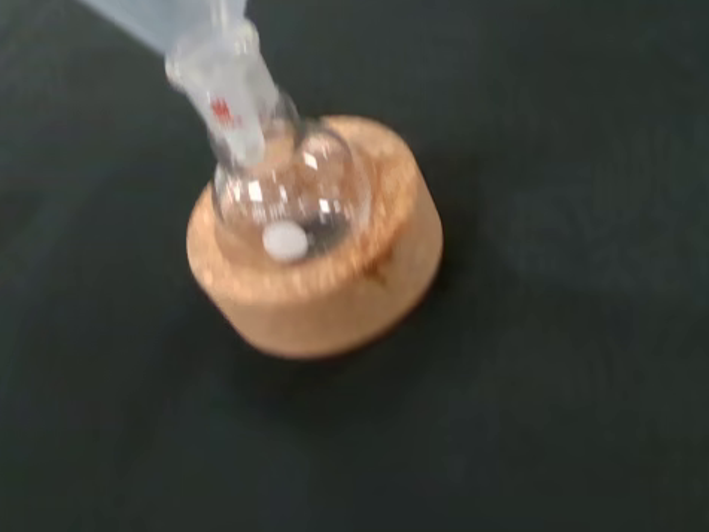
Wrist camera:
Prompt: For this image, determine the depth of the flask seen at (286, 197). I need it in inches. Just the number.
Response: 10.6

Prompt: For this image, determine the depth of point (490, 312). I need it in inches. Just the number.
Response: 10.8

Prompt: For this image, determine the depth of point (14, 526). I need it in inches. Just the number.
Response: 11.1

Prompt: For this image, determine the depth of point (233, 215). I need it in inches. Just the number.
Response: 10.9

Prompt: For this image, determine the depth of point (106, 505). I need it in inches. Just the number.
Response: 10.8

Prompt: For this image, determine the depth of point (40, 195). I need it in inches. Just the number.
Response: 15.3

